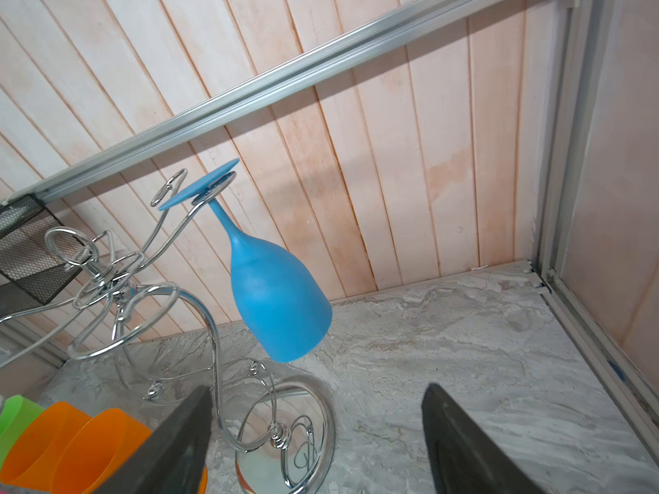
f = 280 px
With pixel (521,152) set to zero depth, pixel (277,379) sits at 71 mm.
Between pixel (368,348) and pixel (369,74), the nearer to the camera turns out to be pixel (369,74).
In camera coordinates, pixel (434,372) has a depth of 399 mm.
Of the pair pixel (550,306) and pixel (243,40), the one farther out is pixel (550,306).
